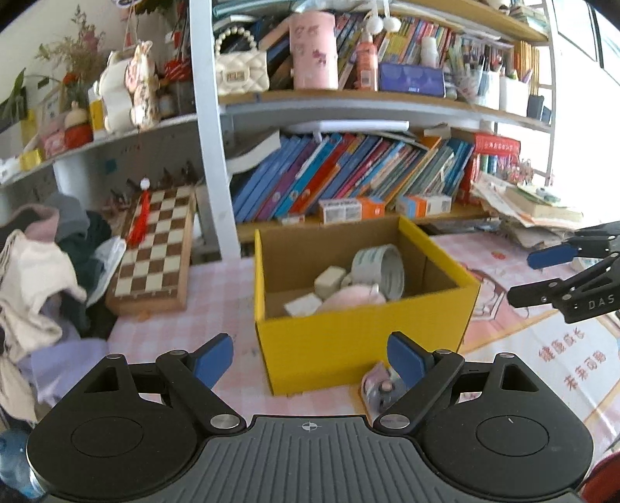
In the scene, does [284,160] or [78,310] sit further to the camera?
[284,160]

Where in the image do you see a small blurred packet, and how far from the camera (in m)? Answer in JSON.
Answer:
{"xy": [378, 389], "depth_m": 0.267}

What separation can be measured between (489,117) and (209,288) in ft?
2.64

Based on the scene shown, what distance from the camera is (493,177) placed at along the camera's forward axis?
2.233ft

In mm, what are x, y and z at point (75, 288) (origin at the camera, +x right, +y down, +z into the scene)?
(-360, 32, 333)

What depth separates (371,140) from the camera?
2.005ft

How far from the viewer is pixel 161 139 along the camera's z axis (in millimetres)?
690

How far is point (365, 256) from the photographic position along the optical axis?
0.39 meters

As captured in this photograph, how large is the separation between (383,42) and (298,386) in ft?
2.28

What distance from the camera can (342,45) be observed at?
491 millimetres

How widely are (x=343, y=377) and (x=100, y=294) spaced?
1.374 feet

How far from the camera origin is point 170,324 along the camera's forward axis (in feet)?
1.38

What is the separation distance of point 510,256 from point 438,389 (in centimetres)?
64.8

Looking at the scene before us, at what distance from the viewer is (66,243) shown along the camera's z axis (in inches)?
15.14

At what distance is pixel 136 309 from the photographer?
422 mm

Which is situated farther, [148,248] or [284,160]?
[284,160]

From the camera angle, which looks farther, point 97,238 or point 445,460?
point 97,238

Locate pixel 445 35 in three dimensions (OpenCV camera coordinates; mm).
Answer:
(335, -576, 486)
